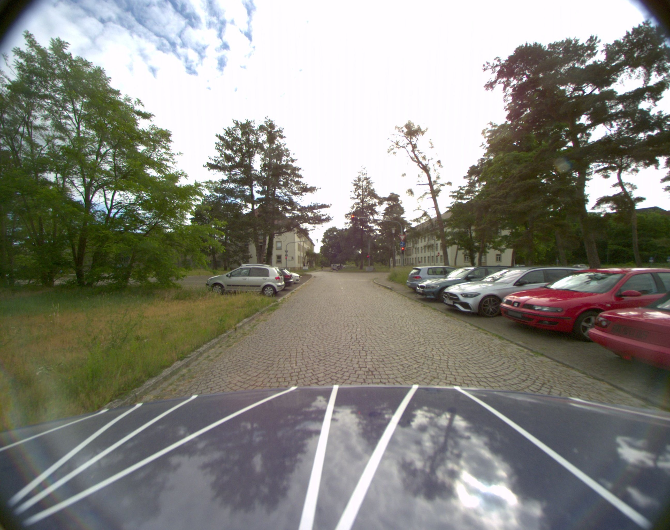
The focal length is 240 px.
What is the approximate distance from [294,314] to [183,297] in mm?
4915

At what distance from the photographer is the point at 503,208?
12172 millimetres

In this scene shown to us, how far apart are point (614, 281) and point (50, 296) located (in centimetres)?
1674

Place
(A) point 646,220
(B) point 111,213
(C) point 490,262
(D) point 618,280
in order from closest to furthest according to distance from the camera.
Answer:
(D) point 618,280, (B) point 111,213, (C) point 490,262, (A) point 646,220

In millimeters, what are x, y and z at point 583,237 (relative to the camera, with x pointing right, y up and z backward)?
(13849, 1681, -13210)

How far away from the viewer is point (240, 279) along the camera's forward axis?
37.1 feet

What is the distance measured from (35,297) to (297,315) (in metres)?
9.04

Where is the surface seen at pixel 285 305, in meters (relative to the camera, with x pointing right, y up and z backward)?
(-2.19, -1.62, -10.12)

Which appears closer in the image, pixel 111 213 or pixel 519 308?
pixel 519 308

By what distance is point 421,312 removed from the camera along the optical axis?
861 centimetres

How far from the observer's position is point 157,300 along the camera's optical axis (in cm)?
933

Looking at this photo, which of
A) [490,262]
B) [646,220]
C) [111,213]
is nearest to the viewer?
[111,213]

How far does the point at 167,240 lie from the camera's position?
12359 millimetres

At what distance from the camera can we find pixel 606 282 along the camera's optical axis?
5.18m

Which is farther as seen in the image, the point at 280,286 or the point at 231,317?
the point at 280,286

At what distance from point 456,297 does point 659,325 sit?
4.17 m

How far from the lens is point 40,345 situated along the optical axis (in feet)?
15.5

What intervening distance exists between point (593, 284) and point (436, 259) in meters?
68.6

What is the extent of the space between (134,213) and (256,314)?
731cm

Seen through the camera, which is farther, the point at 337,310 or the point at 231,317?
the point at 337,310

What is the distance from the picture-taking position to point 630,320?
3.76 m

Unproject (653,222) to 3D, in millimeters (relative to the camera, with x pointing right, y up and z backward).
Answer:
(89265, 12693, -66170)

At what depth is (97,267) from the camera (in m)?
9.71
